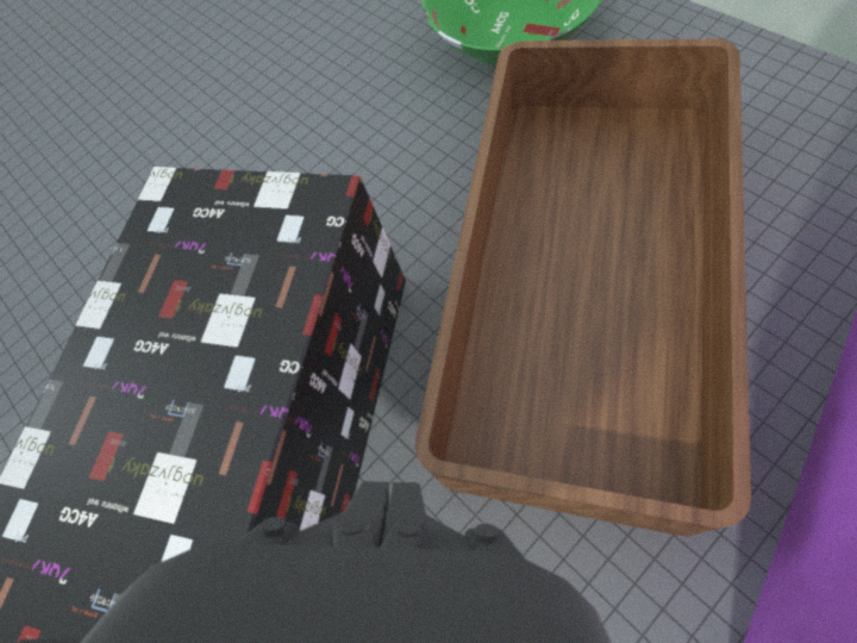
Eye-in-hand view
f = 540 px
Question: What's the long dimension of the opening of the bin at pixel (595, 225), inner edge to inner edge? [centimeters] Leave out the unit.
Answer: 21.3

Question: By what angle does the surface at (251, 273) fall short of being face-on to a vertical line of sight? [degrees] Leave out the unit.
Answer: 0

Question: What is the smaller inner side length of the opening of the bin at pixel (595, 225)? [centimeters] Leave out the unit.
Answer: 10.3

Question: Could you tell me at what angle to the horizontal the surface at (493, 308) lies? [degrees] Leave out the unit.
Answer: 0

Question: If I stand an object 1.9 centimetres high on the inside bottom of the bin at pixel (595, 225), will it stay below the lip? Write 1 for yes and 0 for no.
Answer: 1

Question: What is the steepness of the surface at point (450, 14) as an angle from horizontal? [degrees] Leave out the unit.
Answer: 50

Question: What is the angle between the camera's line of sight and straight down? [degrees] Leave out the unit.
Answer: 27

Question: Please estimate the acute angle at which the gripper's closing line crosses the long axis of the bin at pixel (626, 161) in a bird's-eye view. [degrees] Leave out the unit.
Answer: 80

